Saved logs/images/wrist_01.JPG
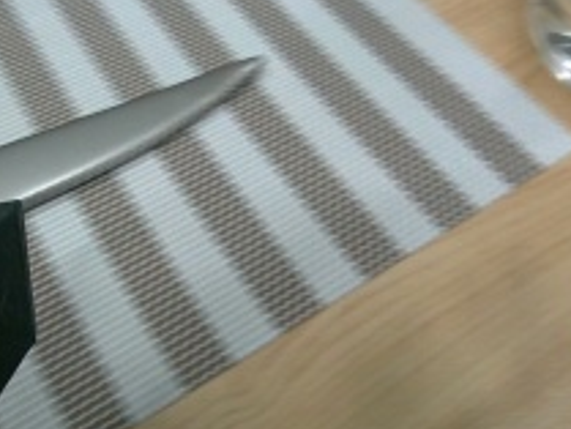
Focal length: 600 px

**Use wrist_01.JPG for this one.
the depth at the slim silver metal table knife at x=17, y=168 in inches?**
5.4 inches.

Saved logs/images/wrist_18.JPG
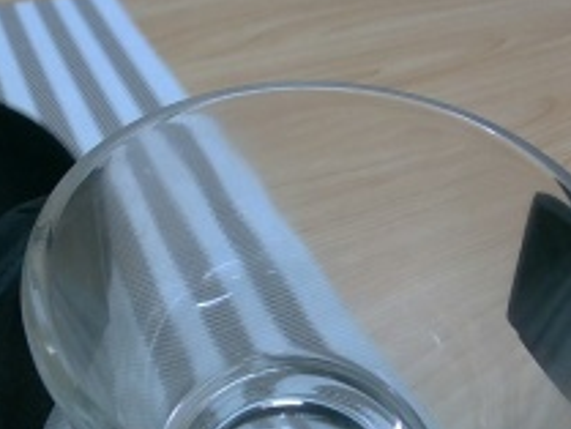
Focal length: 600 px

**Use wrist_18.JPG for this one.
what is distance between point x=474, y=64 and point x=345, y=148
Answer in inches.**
10.4 inches.

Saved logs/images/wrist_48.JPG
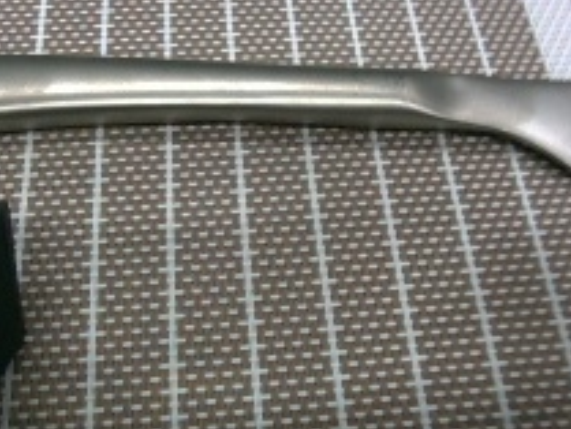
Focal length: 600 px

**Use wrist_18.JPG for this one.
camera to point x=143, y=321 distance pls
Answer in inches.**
4.4 inches.

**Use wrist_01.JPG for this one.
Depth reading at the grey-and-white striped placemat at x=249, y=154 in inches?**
5.9 inches.

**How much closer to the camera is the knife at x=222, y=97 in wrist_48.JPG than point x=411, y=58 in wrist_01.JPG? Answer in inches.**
2.5 inches.

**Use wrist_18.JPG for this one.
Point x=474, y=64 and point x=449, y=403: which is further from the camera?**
Point x=474, y=64.

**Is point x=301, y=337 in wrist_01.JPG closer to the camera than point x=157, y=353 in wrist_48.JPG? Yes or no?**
No.

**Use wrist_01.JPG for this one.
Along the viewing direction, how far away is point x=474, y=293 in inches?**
5.3 inches.

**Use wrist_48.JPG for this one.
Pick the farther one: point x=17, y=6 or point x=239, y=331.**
Point x=17, y=6.

